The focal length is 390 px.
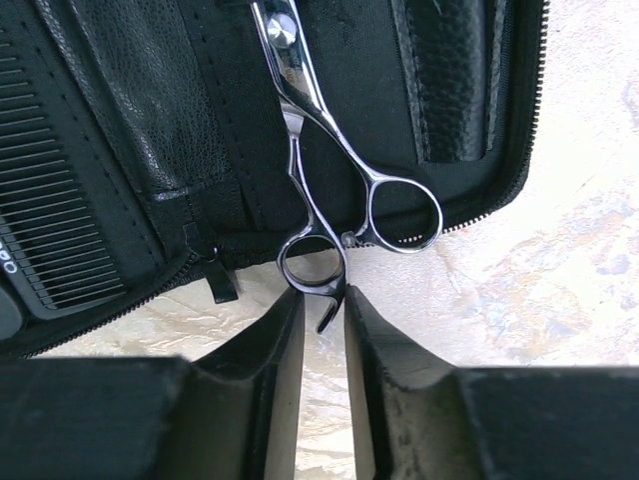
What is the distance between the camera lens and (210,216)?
0.124m

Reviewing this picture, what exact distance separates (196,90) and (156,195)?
0.109 ft

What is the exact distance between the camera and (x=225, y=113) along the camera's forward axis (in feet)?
0.357

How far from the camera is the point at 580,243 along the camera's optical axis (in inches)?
6.27

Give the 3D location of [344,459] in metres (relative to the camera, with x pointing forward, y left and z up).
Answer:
(0.221, -0.010, -0.121)

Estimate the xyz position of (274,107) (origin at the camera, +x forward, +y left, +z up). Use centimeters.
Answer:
(10.9, 1.5, 3.9)

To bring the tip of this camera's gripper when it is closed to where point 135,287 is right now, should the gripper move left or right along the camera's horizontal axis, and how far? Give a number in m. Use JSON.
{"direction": "left", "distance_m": 0.061}

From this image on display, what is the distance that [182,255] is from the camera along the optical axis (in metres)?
0.125

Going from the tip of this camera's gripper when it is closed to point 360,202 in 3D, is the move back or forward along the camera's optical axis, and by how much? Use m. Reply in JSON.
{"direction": "back", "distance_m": 0.021}

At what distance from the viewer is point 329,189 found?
4.91 inches

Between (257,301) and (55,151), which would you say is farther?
(257,301)

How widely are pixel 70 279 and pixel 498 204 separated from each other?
137 mm

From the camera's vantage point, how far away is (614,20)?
116mm

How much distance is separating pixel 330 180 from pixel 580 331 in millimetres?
151

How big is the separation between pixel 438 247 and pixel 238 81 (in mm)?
93

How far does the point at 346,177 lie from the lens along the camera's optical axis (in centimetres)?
12.3

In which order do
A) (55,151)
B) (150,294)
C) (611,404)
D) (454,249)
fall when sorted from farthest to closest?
(454,249), (150,294), (55,151), (611,404)

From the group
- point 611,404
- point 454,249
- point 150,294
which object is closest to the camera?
point 611,404

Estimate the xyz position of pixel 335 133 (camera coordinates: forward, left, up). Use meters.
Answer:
(0.114, -0.002, 0.033)

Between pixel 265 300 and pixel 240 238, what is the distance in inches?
1.42

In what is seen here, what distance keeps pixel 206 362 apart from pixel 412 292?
0.103 m

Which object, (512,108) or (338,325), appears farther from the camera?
(338,325)

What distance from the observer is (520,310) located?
175mm

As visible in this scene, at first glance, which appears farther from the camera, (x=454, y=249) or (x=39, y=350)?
(x=454, y=249)

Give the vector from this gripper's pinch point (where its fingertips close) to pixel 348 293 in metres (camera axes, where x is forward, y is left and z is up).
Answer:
(-0.014, -0.009, 0.002)

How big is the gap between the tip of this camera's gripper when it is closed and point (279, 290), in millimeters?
18

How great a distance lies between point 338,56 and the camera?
0.343 ft
